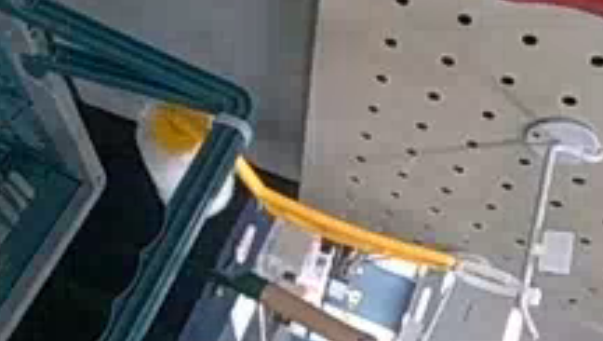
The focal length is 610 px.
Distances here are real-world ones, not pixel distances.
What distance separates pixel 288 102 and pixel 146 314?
0.268m

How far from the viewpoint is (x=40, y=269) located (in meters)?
0.352

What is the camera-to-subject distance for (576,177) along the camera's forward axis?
34.0cm

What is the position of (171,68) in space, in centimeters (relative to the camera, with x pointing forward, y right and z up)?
(24.6, -5.4, 4.2)

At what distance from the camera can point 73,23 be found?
9.62 inches

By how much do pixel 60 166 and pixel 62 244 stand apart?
0.162 ft

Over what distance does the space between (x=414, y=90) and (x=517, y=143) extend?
0.061m

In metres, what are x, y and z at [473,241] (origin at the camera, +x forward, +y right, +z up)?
(0.440, 0.119, -0.050)

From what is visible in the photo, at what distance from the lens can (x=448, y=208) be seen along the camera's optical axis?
0.413 metres

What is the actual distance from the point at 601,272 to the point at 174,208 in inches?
12.17

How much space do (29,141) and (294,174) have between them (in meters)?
0.234

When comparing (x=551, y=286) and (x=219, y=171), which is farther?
(x=551, y=286)

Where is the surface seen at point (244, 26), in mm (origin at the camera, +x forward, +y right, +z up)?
(396, -39, 95)

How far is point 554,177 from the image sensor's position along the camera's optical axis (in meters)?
0.344

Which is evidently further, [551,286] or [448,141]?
[551,286]

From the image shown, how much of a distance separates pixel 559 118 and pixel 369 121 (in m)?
0.104

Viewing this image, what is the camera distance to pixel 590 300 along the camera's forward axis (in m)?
0.446

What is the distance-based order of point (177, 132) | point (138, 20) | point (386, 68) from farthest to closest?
point (138, 20), point (386, 68), point (177, 132)

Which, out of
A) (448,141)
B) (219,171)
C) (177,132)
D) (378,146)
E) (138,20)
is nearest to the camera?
(219,171)

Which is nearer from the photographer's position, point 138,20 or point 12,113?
point 12,113

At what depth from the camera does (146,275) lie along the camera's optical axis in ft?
0.671

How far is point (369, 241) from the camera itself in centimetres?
28.7

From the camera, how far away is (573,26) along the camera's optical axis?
0.255 meters
